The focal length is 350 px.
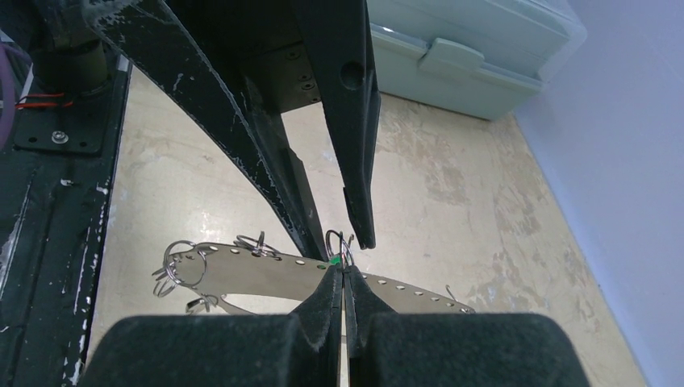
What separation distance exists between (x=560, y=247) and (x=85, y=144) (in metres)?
0.697

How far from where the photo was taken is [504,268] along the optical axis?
0.521 meters

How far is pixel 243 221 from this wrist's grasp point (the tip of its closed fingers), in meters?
0.276

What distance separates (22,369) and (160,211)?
0.534ft

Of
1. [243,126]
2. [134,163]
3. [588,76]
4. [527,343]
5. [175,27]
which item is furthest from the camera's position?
[588,76]

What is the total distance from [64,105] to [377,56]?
39.7cm

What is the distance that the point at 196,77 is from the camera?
0.107 meters

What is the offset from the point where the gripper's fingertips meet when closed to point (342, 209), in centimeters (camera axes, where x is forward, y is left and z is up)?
(31.2, 0.6, 1.2)

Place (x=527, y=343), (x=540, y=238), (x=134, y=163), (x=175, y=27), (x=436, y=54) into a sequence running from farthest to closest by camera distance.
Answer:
(x=540, y=238) > (x=436, y=54) > (x=134, y=163) > (x=175, y=27) > (x=527, y=343)

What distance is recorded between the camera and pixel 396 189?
1.685 feet

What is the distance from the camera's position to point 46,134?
13.76 inches

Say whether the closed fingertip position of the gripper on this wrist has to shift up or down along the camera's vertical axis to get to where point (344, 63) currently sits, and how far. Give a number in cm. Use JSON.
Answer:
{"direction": "up", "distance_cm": 6.9}

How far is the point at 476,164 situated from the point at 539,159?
0.626 feet

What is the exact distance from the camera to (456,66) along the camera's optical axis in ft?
1.767

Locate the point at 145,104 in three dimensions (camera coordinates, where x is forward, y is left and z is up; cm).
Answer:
(42.2, 24.7, 11.4)

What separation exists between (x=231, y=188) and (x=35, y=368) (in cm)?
22.8

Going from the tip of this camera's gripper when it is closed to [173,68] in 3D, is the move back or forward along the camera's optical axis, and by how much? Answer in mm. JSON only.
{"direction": "back", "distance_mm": 45}

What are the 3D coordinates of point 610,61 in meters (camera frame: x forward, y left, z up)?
(0.619, -0.468, 0.245)

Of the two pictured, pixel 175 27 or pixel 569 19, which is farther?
pixel 569 19

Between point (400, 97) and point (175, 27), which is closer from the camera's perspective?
point (175, 27)

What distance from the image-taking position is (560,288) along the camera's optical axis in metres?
0.547

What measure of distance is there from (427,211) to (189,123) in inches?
13.50

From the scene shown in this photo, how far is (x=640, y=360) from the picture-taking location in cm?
54.0

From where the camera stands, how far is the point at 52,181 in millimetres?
337

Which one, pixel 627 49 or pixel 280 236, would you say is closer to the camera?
pixel 280 236

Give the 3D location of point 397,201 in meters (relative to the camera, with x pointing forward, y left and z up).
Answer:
(0.503, -0.070, -0.004)

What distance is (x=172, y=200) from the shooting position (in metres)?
0.378
